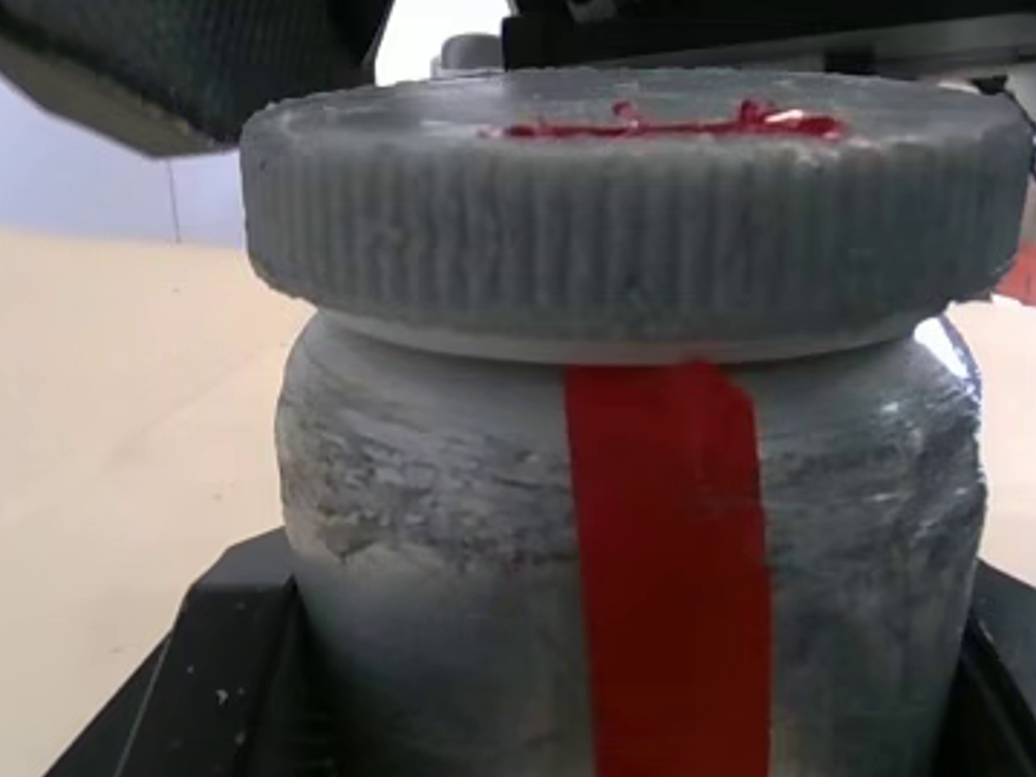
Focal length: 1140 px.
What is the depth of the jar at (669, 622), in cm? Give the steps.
True size ~ 4.1 cm
Edges: (310, 622), (962, 622)
Size in pixels = 962 - 310 = 652 px
Depth = focal length * true size / size in pixels = 1140 * 4.1 / 652 = 7.2 cm
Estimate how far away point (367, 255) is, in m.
0.06
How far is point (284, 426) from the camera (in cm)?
7.2
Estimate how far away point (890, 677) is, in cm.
6.6
